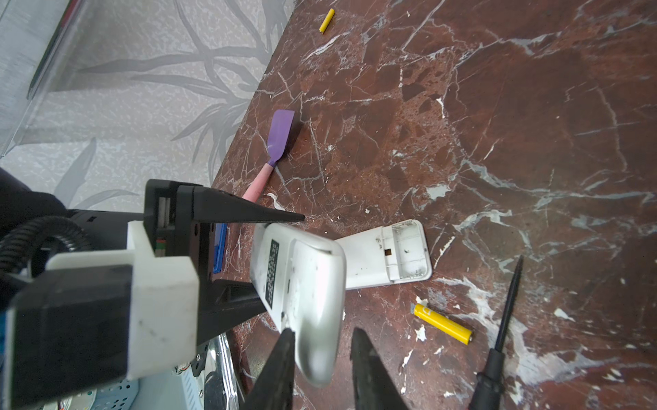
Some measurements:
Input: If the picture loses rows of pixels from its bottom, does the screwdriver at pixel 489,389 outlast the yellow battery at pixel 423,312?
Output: no
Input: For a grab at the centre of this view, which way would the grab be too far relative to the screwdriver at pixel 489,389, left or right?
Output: left
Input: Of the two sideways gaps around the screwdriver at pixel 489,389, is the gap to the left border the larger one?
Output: yes
